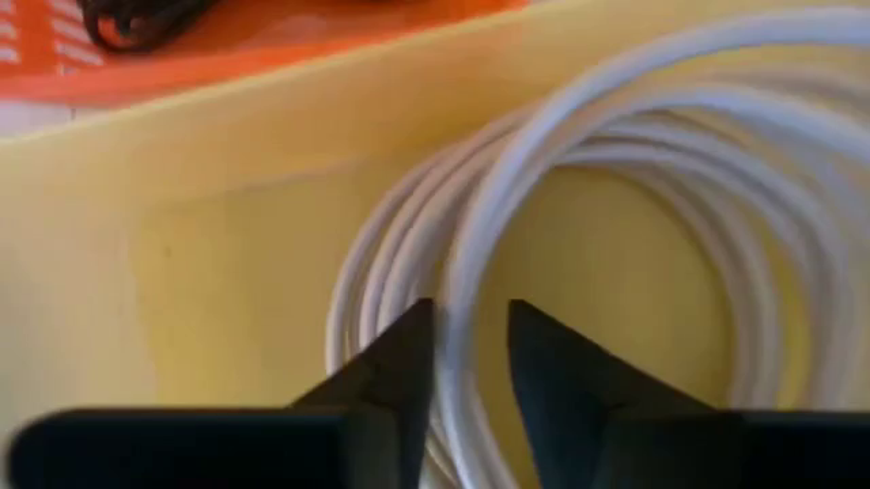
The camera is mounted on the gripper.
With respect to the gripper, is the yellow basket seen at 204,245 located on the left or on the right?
left
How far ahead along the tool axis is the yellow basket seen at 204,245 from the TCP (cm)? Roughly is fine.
5
